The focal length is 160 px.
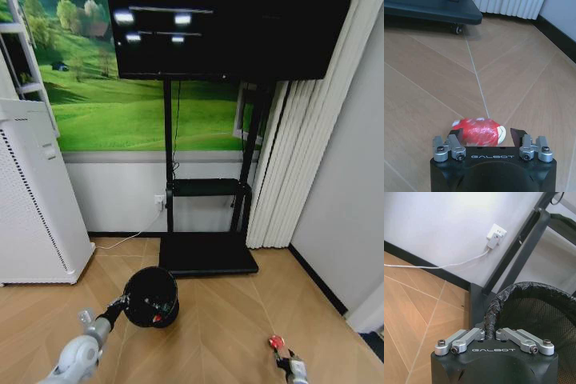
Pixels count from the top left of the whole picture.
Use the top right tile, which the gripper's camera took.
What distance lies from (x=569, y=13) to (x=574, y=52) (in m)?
0.184

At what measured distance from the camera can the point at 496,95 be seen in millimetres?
382

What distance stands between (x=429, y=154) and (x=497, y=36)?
1.836 feet

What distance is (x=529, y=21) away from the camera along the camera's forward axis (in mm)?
926

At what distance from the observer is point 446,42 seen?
0.521 m

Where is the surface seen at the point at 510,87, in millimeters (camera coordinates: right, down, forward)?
(80, -22, 416)

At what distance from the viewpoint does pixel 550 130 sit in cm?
33.5

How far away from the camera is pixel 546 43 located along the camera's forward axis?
72.7 cm

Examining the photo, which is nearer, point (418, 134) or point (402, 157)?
point (402, 157)

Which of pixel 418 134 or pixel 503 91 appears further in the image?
pixel 503 91

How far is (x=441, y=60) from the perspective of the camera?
1.445ft

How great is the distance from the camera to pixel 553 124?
1.157 ft

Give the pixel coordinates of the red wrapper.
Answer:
(481, 131)

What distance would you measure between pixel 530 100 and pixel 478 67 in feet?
0.574

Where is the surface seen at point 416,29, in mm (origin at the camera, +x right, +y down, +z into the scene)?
(-221, -232, 542)

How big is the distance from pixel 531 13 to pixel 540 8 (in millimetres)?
48

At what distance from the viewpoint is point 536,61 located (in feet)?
1.862

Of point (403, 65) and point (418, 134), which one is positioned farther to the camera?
point (403, 65)
